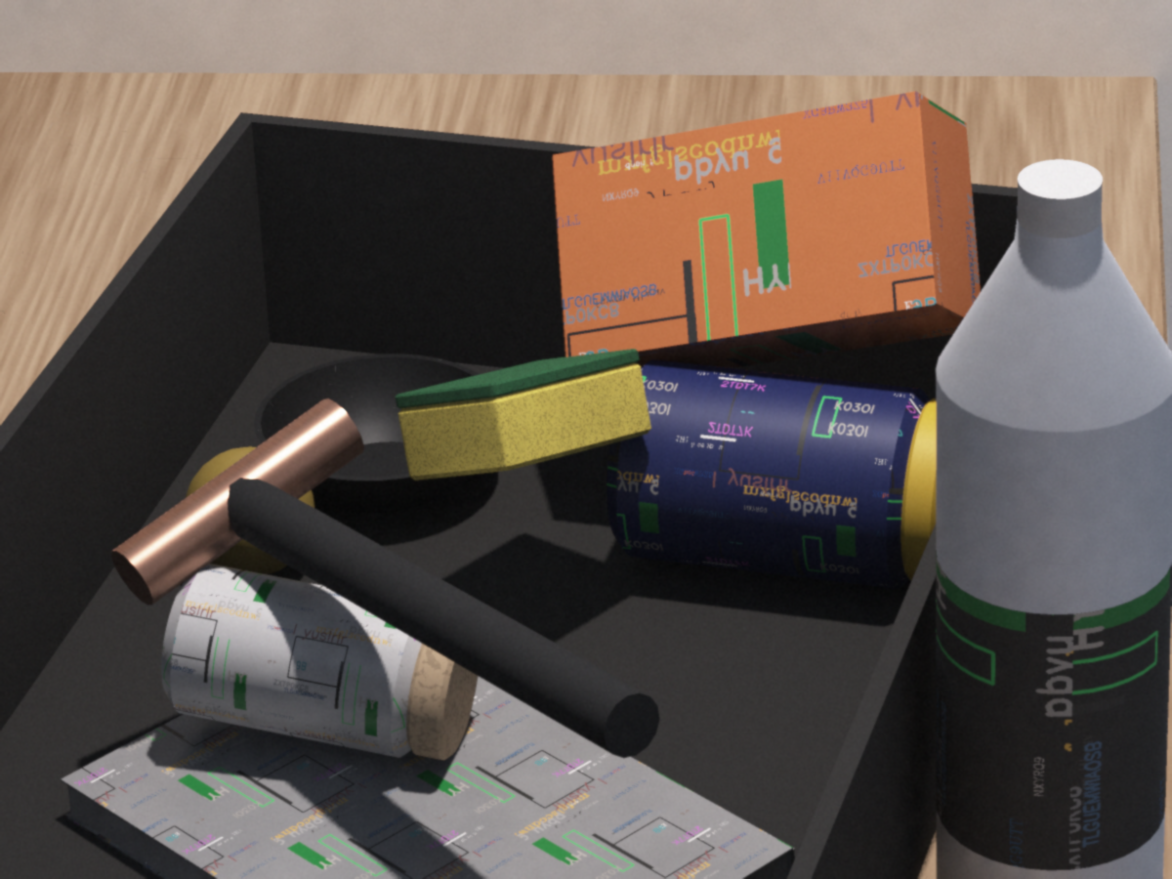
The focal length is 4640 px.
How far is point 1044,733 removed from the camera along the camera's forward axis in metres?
1.72

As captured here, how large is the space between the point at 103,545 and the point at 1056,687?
49.4cm

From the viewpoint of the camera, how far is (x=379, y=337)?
2183mm

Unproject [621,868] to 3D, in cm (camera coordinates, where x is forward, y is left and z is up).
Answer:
(179.4, -1.4, -16.6)

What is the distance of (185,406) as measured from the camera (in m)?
2.10

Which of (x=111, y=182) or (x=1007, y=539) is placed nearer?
(x=1007, y=539)

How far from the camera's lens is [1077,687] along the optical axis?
1.71 meters

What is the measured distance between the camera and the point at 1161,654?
68.06 inches

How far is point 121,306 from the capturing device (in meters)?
2.01

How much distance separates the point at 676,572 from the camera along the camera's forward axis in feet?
6.60

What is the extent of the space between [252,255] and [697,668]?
1.144 ft

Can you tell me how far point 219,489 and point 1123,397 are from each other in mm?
399

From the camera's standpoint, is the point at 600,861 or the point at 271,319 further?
the point at 271,319

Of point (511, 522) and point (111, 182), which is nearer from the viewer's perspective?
point (511, 522)

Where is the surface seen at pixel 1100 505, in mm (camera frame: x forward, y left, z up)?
(1671, -185, -24)

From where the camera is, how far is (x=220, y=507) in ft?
6.10

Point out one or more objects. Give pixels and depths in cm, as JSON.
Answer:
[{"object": "bottle", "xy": [1053, 558], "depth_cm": 168.0}, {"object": "jar", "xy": [309, 667], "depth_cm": 183.4}]

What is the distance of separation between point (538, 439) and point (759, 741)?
0.504 ft
